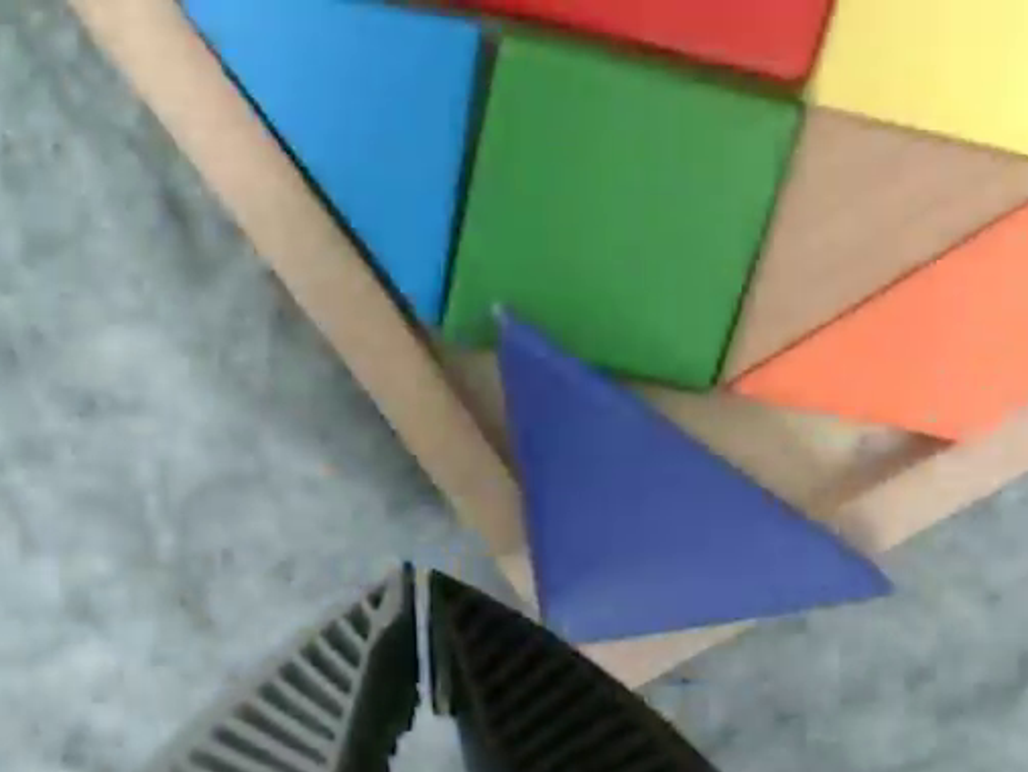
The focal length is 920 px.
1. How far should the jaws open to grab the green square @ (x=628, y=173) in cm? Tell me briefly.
Maybe 3.4 cm.
